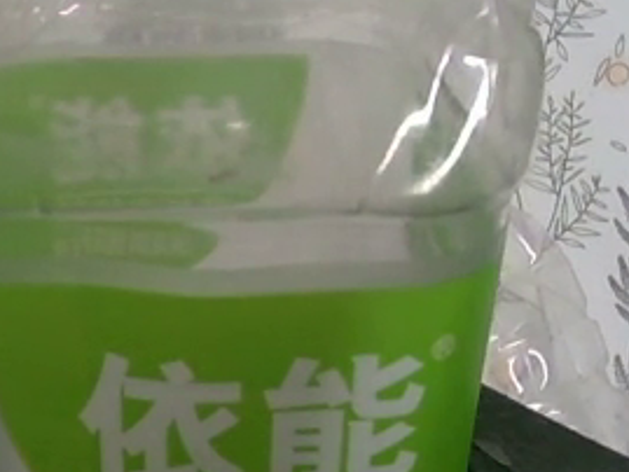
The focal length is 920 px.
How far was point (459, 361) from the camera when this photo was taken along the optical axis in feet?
0.245

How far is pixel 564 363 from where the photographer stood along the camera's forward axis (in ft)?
1.043

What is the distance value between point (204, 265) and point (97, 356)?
0.035 feet

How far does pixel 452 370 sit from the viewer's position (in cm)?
7.4

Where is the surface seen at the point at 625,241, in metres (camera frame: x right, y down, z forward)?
(0.100, 0.002, 0.319)

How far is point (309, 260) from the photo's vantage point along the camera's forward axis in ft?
0.216

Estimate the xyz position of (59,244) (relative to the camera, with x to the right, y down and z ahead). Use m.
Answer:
(-0.018, 0.001, 0.064)

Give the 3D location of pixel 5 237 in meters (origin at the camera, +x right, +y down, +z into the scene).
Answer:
(-0.022, 0.000, 0.064)

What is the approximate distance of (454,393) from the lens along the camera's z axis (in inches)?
3.01

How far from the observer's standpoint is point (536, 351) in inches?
12.57

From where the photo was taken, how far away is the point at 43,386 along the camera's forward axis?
6.7cm

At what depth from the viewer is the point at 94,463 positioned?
6.9 cm

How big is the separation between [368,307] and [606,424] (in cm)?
26.9

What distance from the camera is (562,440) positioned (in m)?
0.095
